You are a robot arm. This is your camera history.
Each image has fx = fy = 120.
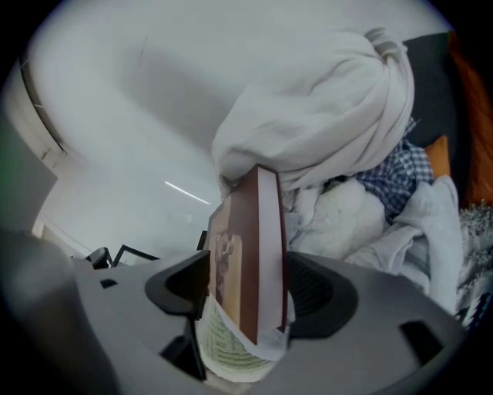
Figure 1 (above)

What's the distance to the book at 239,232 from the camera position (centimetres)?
10.3 centimetres
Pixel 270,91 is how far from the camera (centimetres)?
9.5 centimetres
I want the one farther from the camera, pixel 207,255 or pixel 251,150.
pixel 251,150
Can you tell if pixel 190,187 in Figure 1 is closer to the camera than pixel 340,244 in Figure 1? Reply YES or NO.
NO
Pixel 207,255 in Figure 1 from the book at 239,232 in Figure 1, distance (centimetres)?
3.5 centimetres
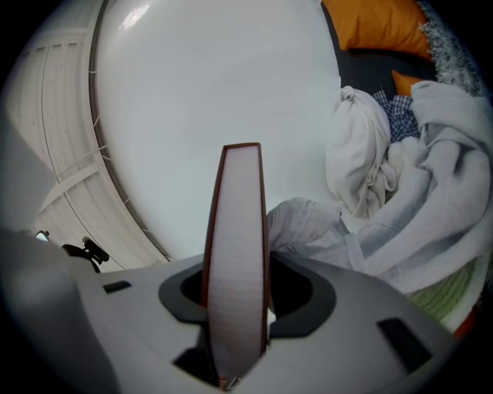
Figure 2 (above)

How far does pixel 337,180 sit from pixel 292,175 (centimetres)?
18.7 centimetres
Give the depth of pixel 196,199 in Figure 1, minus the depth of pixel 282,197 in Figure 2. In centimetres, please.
31.4 centimetres
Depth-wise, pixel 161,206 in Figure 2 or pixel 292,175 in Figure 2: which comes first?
pixel 292,175 in Figure 2
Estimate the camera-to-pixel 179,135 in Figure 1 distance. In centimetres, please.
30.9 centimetres
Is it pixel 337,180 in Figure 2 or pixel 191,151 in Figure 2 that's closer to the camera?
pixel 337,180 in Figure 2
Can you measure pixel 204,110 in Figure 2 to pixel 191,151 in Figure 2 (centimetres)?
19.5 centimetres
